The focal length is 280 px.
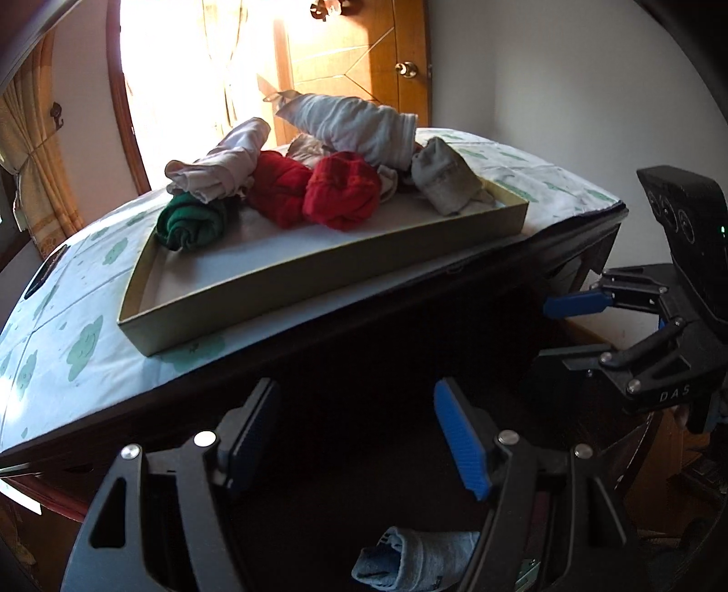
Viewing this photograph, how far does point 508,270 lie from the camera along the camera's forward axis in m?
0.19

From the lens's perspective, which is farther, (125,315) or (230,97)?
(230,97)

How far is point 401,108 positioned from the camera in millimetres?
810

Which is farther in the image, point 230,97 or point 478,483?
point 230,97

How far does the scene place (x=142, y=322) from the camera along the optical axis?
0.12m

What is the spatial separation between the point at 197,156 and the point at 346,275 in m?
2.87

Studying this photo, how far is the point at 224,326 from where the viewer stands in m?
0.14

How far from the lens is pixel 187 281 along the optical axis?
181mm

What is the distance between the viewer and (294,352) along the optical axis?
0.461 feet

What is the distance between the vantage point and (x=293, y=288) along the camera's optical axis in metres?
0.15

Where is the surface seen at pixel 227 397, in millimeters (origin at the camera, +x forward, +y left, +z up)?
(136, 70, -47)

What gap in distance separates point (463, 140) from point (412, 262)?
571 mm

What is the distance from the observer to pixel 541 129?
608 millimetres

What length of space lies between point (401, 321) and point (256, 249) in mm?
123

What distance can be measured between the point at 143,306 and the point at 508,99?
1.08 metres

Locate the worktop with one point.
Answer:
[55, 364]

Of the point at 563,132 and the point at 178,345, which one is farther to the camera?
the point at 563,132

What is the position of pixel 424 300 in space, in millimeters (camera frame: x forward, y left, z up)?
(164, -41, 7)
